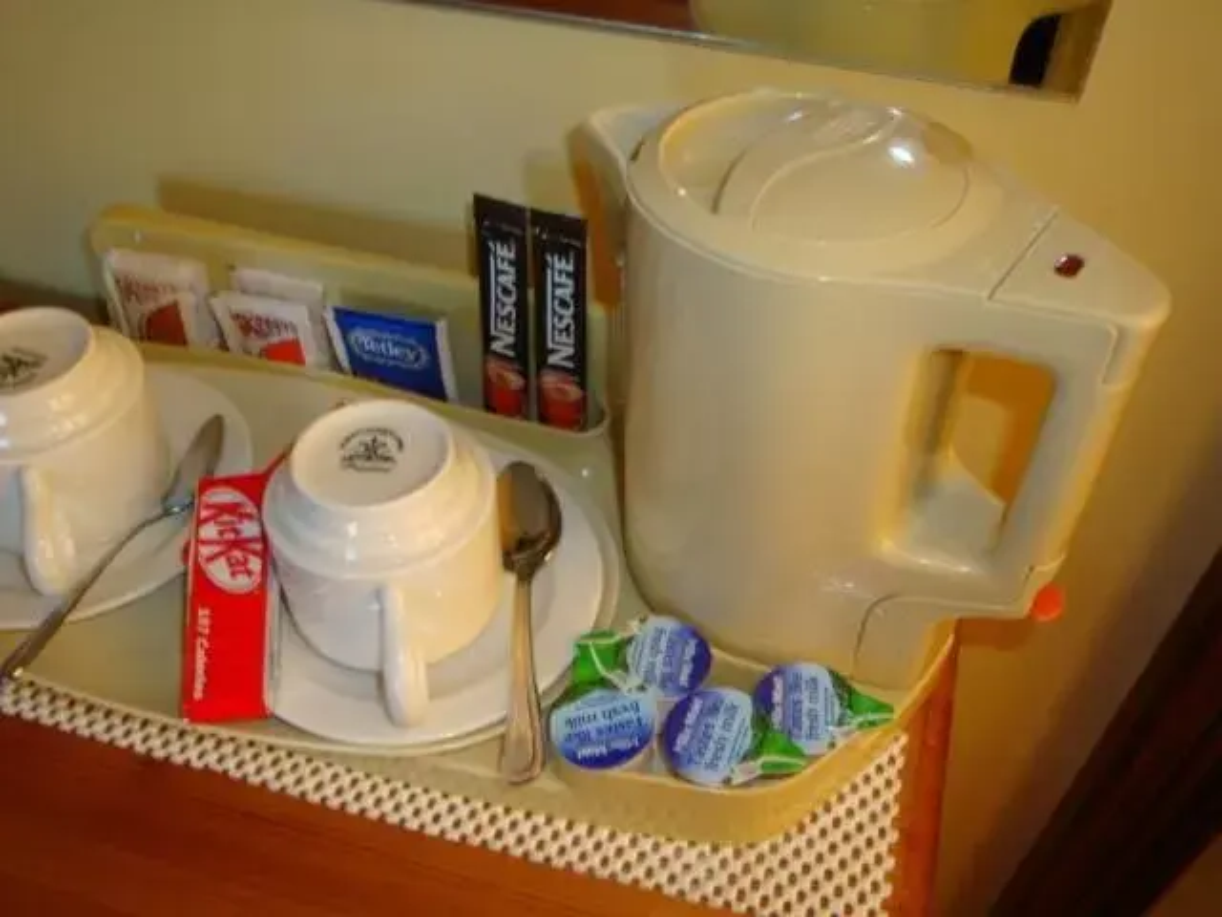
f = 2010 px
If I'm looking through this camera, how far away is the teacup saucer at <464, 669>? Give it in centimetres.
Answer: It's roughly 72.7 cm from the lens.
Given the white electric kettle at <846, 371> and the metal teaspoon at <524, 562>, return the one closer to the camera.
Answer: Looks like the white electric kettle.
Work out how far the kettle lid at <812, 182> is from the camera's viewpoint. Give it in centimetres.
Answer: Somewhere near 65.1 cm.
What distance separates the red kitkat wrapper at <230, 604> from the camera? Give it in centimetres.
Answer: 72.0 cm, roughly.
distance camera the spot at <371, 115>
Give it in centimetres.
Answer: Close to 84.5 cm.
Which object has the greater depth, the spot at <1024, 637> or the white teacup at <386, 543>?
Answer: the spot at <1024, 637>
